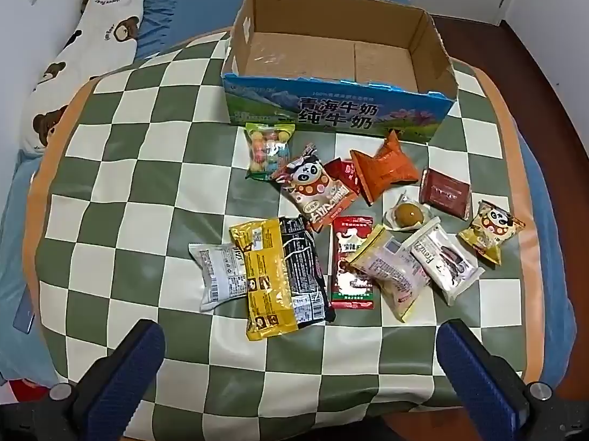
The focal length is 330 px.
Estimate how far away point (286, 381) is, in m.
0.413
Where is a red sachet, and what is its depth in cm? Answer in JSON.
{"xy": [352, 269], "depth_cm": 46.5}
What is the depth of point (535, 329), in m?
0.410
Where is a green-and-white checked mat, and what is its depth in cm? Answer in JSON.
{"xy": [137, 193], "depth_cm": 46.9}
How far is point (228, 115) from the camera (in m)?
0.510
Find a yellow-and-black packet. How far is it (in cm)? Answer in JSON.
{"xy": [279, 273], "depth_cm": 43.6}
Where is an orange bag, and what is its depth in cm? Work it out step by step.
Location: (384, 168)
Edge pixels: (357, 178), (407, 155)
Size in the image = √((407 − 357)² + (178 − 155)²) = 55 px
Physical size ≈ 8.4 cm
Depth = focal length × physical size / size in the image = 330 × 8.4 / 55 = 50.4 cm
